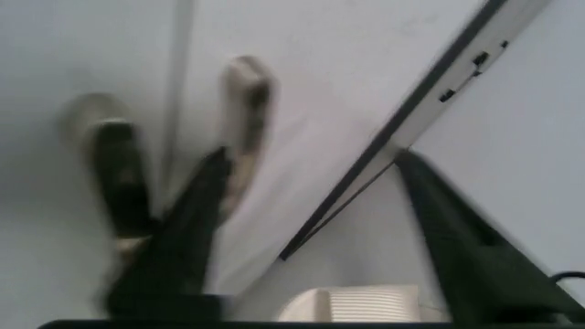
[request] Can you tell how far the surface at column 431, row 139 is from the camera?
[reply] roughly 123.5 cm
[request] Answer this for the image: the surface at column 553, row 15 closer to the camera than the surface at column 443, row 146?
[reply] yes
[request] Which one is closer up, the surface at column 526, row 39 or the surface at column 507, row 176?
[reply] the surface at column 526, row 39
